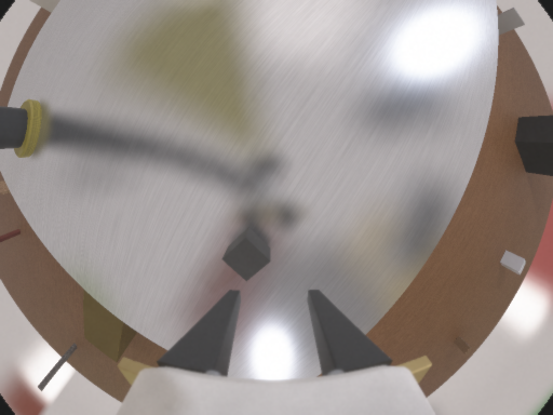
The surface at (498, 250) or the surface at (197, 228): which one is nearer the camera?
The surface at (197, 228)
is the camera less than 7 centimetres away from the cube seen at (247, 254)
No
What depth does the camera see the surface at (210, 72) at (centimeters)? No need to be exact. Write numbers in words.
Fifteen centimetres
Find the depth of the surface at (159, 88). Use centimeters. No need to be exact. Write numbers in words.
Fifteen centimetres
